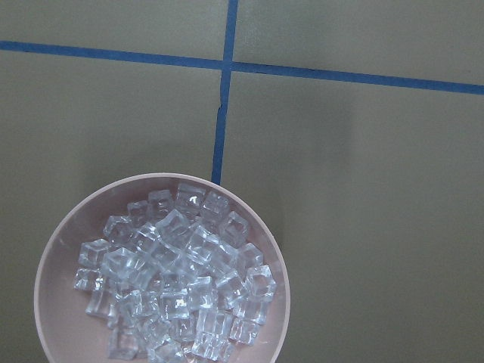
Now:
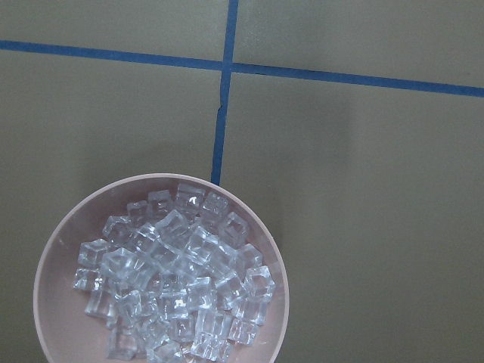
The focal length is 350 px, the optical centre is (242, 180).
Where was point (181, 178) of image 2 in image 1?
[182, 177]
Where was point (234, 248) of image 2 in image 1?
[235, 247]
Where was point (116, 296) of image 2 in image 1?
[117, 296]
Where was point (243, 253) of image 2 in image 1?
[244, 253]
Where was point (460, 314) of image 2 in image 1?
[462, 313]
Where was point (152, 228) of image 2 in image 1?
[152, 228]
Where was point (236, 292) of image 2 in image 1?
[237, 291]
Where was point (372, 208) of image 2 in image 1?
[373, 207]
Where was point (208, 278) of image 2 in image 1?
[209, 278]
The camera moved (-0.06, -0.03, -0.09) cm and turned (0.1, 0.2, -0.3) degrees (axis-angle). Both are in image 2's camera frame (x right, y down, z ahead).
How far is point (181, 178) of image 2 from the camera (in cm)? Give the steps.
Match in image 1: (182, 177)
Lens distortion: small
With the camera's turn undone = (182, 177) rotated by (-0.1, -0.2, 0.3) degrees = (181, 177)
Parallax in y = 177 - 178 = -1 px, too small to triangulate
Estimated depth ~ 28.1 cm
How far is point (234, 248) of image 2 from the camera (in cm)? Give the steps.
Match in image 1: (235, 247)
Lens distortion: small
With the camera's turn undone = (235, 247) rotated by (-0.1, -0.2, 0.3) degrees = (233, 248)
Parallax in x = 233 - 234 = -1 px, too small to triangulate
Estimated depth ~ 32.5 cm
